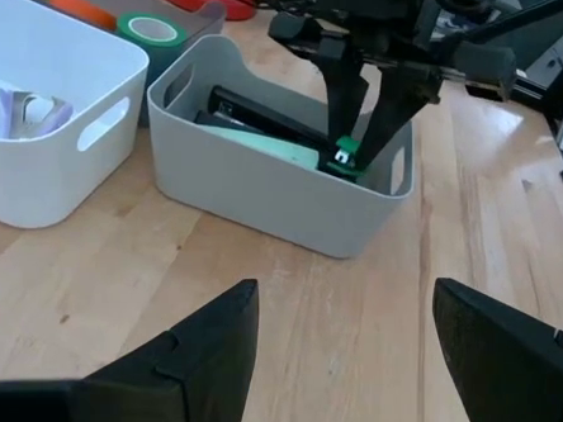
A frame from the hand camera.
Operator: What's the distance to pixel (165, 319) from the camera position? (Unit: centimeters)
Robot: Depth: 25.9 cm.
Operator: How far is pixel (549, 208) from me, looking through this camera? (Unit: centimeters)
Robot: About 47.8 cm from the camera.
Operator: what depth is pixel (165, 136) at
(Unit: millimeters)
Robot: Approximately 283 mm.
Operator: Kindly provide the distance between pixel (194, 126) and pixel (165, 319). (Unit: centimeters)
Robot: About 12.4 cm, straight-line.
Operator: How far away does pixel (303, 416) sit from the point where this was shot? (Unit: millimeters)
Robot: The camera is 240 mm from pixel (303, 416).
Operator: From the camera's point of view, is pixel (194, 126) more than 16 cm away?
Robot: Yes
